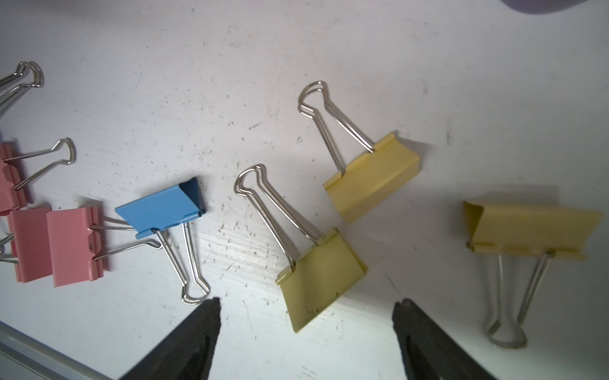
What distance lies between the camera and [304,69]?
0.140m

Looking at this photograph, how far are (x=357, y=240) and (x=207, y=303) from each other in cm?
9.0

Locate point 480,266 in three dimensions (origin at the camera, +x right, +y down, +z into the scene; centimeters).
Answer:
(10.4, 4.3, 12.6)

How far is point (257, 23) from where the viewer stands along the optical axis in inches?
5.69

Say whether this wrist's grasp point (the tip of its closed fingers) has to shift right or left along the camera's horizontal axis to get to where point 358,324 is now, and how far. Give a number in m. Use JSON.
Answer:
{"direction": "right", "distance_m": 0.034}

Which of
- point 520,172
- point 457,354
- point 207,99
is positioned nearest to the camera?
point 457,354

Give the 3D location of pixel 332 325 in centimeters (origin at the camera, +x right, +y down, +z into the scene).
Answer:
(1.8, 8.4, 14.0)

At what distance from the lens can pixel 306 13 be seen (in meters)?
0.139

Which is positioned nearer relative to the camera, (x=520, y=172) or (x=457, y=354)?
(x=457, y=354)

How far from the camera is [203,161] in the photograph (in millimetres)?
152

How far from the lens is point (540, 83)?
0.120 meters

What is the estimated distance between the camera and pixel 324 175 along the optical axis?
13.9cm

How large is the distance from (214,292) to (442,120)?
18.4 centimetres

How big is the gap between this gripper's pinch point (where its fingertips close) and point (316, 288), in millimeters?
31

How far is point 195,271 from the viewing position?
6.06 inches

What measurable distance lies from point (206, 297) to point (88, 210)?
0.347 ft

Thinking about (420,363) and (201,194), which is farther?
(201,194)

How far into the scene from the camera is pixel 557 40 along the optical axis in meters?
0.118

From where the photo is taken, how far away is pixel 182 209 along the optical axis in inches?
5.62

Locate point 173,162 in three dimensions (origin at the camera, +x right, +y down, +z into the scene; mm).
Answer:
(-96, -17, 156)

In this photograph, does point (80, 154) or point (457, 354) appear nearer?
point (457, 354)

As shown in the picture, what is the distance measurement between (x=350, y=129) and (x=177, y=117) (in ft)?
0.406

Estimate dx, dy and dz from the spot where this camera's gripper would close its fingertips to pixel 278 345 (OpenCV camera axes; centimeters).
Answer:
(-1.9, 4.9, 5.0)

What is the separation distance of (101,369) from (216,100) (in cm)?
21.6

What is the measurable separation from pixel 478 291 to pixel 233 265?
155 millimetres

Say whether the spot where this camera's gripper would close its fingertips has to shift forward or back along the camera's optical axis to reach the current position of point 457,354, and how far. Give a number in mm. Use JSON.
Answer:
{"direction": "back", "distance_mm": 32}

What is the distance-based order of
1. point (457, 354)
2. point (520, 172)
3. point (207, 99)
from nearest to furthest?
point (457, 354) → point (520, 172) → point (207, 99)
